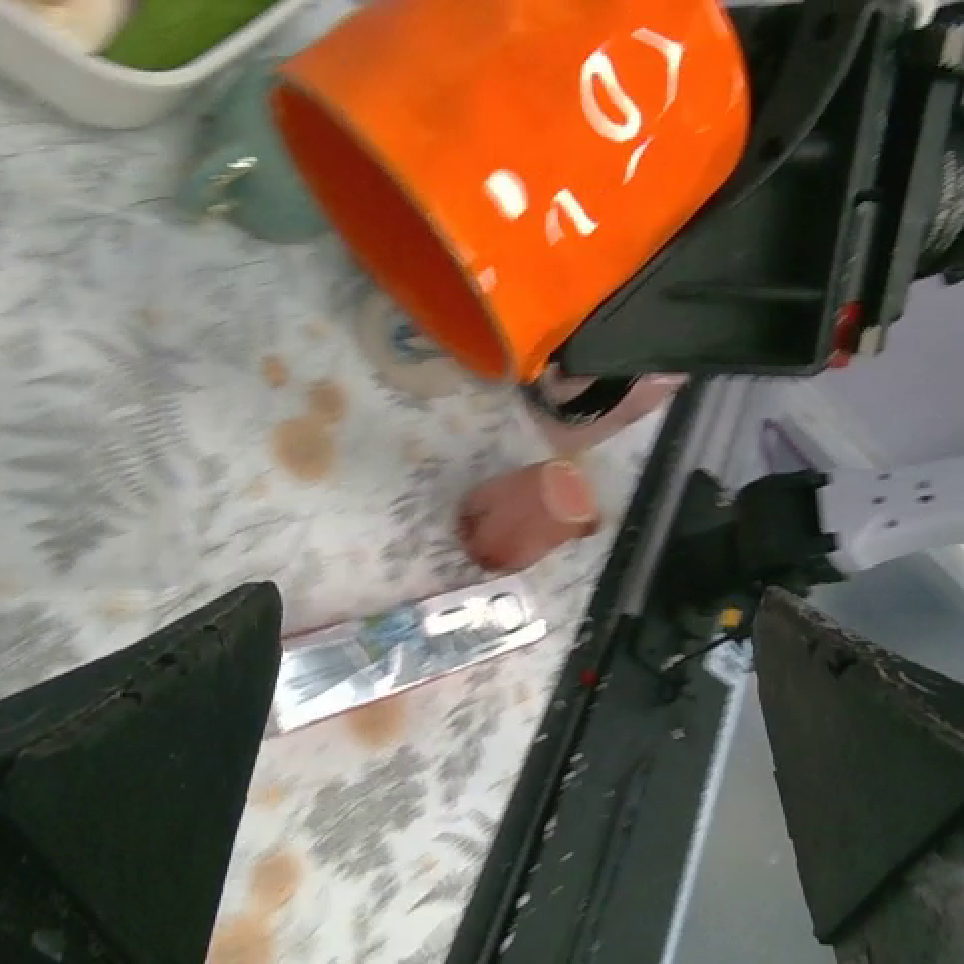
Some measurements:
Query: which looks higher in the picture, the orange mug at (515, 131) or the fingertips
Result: The orange mug at (515, 131)
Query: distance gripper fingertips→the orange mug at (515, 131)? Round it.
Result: About 10 centimetres
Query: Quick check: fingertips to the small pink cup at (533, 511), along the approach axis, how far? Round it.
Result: About 27 centimetres
